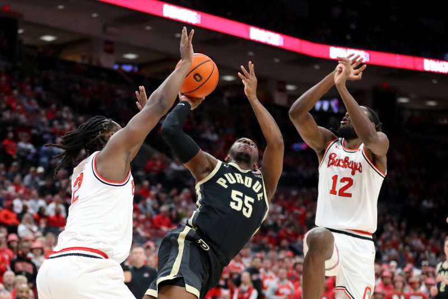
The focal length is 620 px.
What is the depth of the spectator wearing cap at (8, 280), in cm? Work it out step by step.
Opposite edges: (10, 270), (7, 290)
True size ≈ 31.1 cm
Apparent size = √((10 - 7)² + (290 - 270)²) = 20 px
Depth = focal length · true size / apparent size = 620 · 31.1 / 20 = 964.1 cm
